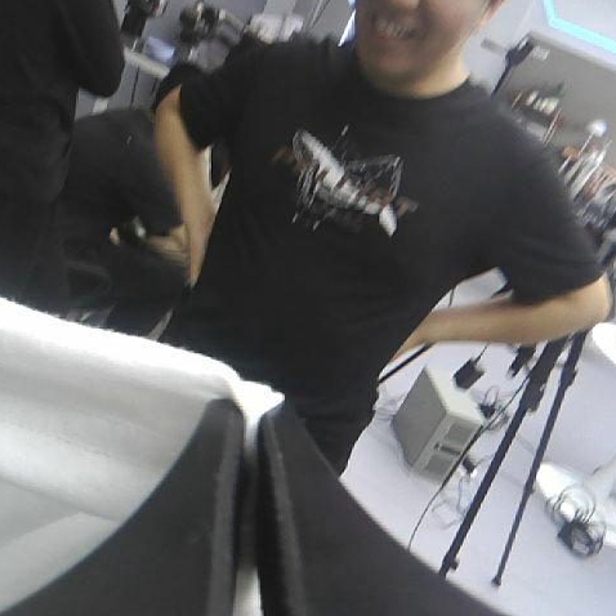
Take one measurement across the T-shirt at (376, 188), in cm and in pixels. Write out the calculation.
Real span ≈ 45.5 cm
Opposite edges: (201, 274), (511, 122)
Span in the image = √((511 - 201)² + (274 - 122)²) = 345 px
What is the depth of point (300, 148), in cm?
77.9
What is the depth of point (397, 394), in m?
2.993
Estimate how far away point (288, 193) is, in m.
0.802
